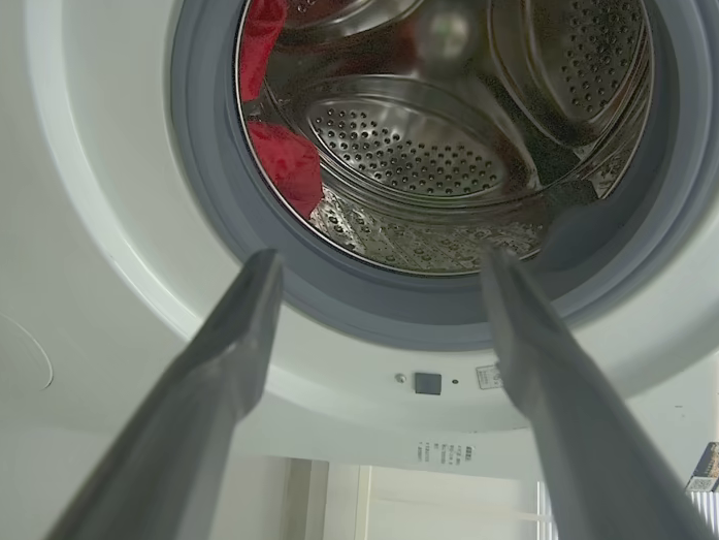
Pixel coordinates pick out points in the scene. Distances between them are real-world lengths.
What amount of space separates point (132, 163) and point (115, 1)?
109mm

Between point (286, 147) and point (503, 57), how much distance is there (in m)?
0.336

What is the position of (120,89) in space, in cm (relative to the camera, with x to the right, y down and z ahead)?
(-15.9, -12.0, 34.1)

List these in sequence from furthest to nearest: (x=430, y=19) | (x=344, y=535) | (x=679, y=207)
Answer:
(x=344, y=535) → (x=430, y=19) → (x=679, y=207)

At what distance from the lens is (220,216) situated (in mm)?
380

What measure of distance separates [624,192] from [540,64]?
35.3 cm

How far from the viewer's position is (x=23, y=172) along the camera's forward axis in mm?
369

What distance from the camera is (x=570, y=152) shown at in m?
0.681

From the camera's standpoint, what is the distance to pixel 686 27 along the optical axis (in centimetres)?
25.3

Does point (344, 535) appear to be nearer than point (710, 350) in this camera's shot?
No

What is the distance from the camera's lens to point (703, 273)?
1.091ft

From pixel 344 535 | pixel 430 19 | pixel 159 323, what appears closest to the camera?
pixel 159 323

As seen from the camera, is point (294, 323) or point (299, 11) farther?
point (299, 11)

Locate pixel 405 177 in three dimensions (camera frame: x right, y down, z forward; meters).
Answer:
(0.070, -0.141, 0.769)

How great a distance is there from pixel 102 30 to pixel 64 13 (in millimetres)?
24

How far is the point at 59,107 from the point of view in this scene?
0.346 metres

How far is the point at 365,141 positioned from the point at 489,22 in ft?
0.783

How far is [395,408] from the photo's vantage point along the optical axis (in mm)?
457

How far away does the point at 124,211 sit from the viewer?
15.49 inches

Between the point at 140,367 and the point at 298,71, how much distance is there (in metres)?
0.449

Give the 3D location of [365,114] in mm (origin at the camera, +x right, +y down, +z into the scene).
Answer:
(8, -224, 723)

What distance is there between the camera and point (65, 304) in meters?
0.437

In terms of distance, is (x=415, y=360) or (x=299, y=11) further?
(x=299, y=11)
